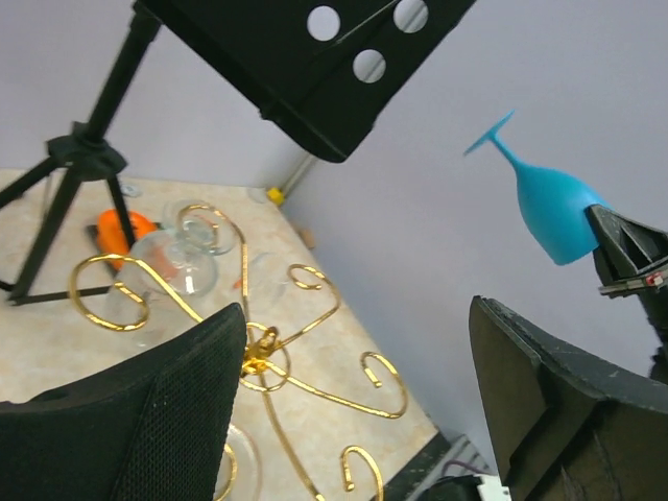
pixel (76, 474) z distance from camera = 6.2 cm
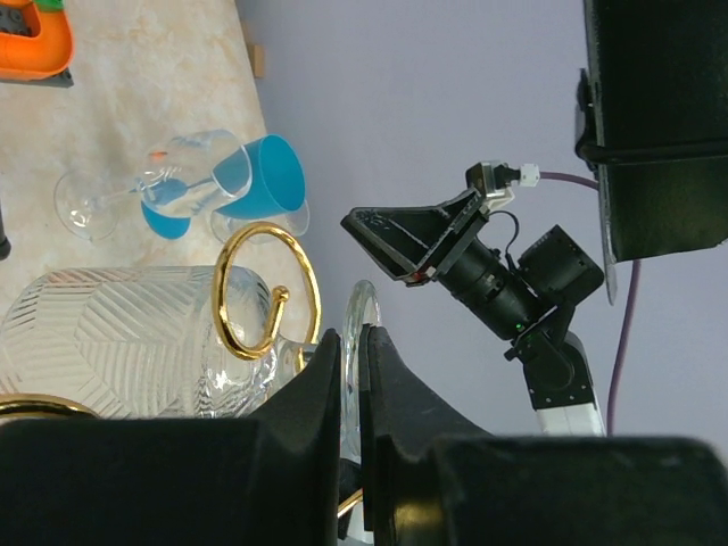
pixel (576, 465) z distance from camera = 3.3 cm
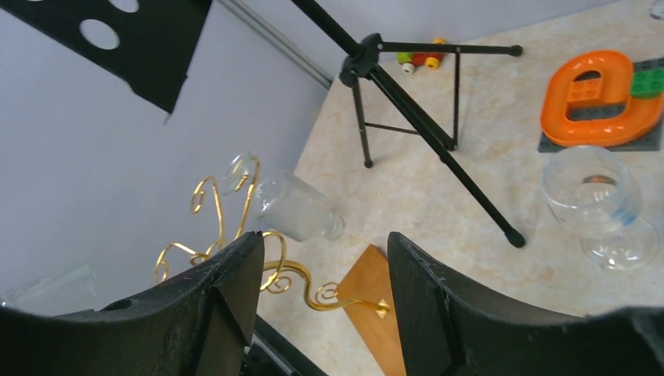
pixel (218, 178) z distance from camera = 89.3 cm
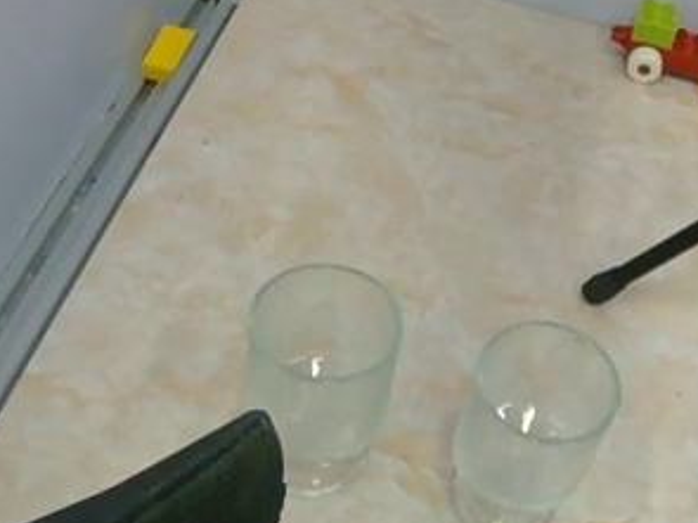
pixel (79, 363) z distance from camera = 58.2 cm
